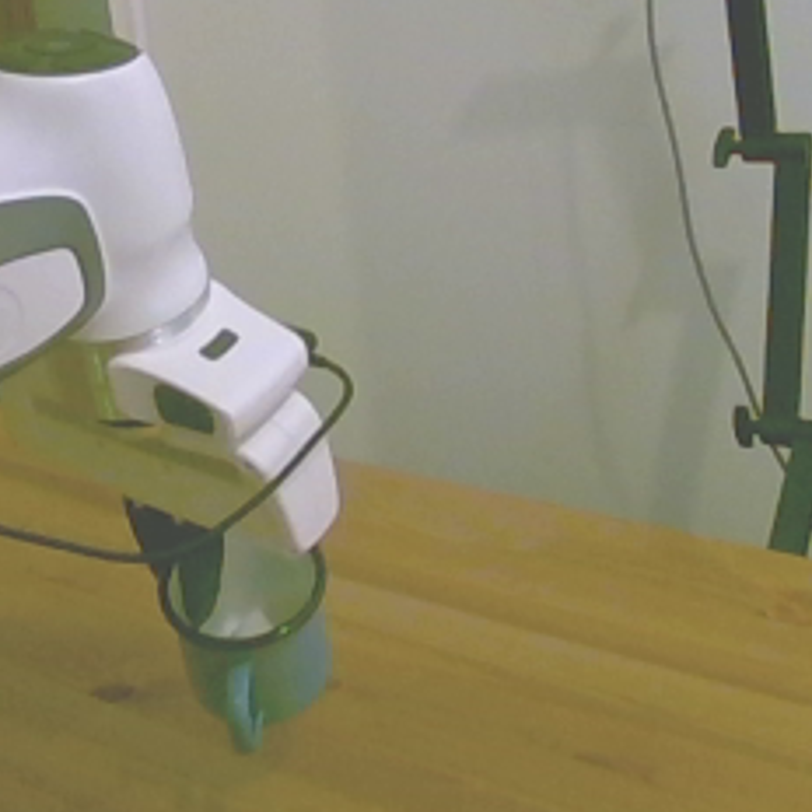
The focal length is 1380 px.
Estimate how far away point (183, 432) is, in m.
0.645
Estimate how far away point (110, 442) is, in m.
0.707
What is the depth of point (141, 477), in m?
0.706
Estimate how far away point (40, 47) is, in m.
0.592
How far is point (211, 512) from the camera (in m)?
0.684
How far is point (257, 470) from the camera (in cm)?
63.3
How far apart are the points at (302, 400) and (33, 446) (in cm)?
17.9
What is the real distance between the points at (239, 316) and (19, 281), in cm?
13.3
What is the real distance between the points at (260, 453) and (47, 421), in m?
0.153
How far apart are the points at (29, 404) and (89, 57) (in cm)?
23.0
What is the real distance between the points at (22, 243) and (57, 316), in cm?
3.9
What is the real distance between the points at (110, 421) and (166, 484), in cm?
4.9
